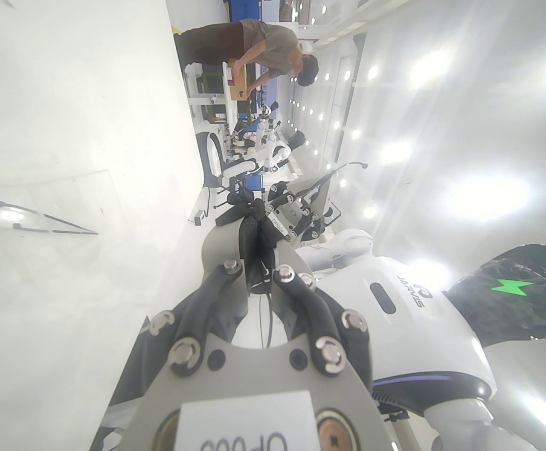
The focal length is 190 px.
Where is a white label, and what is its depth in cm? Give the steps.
Position in the image: (279, 422)
Edges: (179, 420), (315, 420)
Apparent size = 315 - 179 = 136 px
Physical size: about 3.5 cm
Depth = focal length * physical size / apparent size = 190 * 3.5 / 136 = 4.9 cm
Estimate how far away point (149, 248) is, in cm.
38.2
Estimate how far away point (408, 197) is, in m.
4.16
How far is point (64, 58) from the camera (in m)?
0.23
